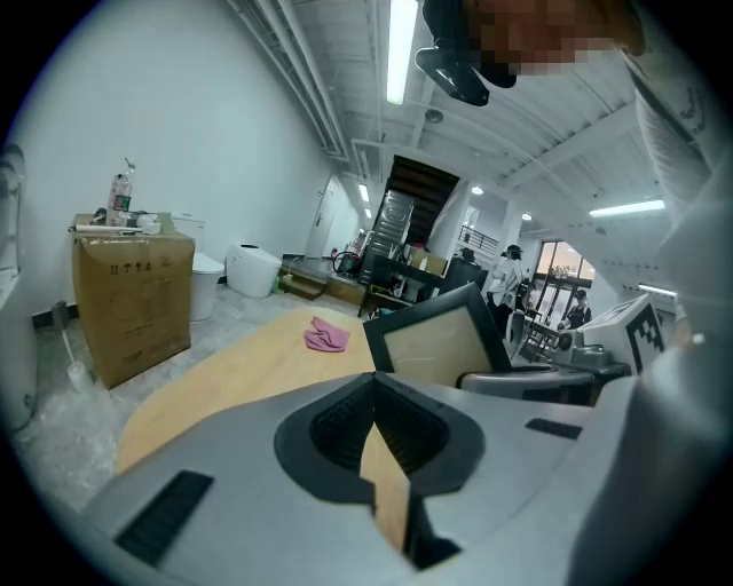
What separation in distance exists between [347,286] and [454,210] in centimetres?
246.6

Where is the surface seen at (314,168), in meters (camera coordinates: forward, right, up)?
(2.666, -1.018, 2.197)

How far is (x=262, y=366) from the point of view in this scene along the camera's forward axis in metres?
0.38

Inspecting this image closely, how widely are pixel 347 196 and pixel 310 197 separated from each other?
2.19 meters

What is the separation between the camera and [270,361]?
16.28 inches

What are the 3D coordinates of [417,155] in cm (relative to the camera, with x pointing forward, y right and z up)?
(229.6, 73.9, 216.0)

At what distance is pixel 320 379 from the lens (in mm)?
422

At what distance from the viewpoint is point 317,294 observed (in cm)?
237.6

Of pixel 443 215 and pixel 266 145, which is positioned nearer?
pixel 266 145

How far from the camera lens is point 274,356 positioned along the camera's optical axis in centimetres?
43.5

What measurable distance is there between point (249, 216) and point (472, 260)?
347.2 cm

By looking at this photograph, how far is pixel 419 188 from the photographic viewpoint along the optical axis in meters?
3.12

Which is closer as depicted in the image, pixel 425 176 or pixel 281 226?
pixel 281 226

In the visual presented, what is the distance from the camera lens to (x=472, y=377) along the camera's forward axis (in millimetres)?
115

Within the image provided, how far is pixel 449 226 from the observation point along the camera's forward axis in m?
2.97

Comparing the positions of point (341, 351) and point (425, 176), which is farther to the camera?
point (425, 176)

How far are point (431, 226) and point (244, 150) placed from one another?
3.79 m

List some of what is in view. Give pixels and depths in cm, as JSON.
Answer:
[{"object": "pink cloth", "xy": [326, 334], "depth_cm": 61.6}]
